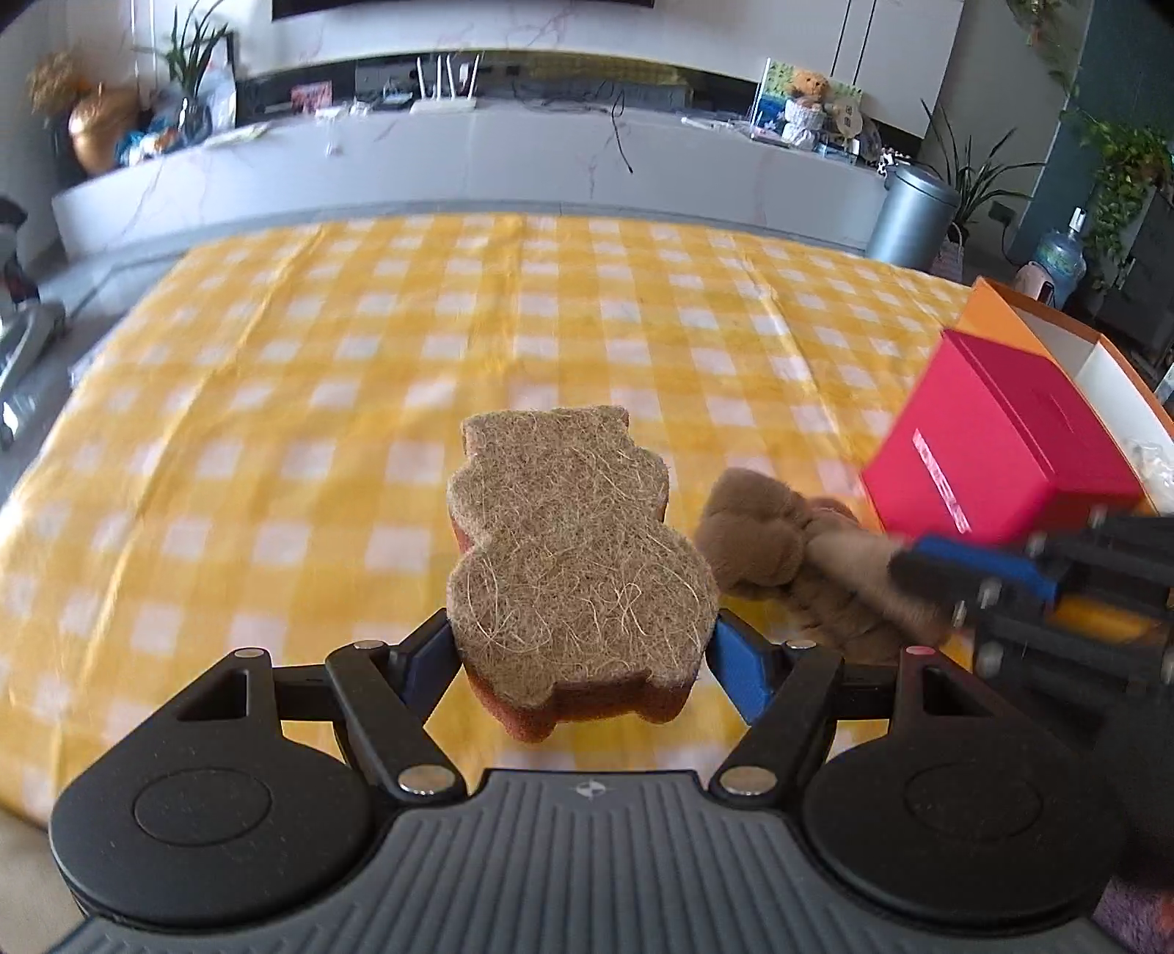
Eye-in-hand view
<question>Suppose I mirror this picture across its horizontal axis. Would the plush towel located at (778, 558) then appear on the left or right?
A: right B: left</question>
<answer>A: right</answer>
<question>Starting at the middle of the photo, does the path to the red box located at (999, 456) head towards or away from the right border?
A: away from B: towards</question>
<answer>B: towards</answer>
